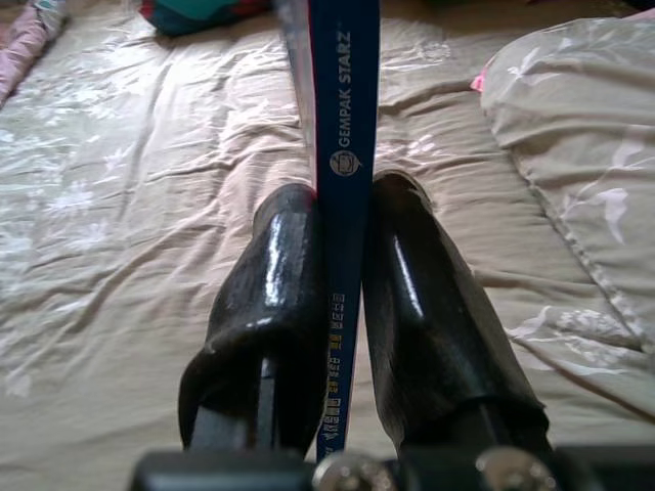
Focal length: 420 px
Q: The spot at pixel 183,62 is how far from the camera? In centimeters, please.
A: 87.5
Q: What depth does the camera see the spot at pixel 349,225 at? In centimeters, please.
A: 8.1
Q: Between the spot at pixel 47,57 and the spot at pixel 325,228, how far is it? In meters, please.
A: 1.217
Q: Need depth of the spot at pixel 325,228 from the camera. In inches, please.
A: 3.2
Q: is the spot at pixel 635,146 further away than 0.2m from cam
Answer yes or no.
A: Yes.
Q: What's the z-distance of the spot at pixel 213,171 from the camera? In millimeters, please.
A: 636
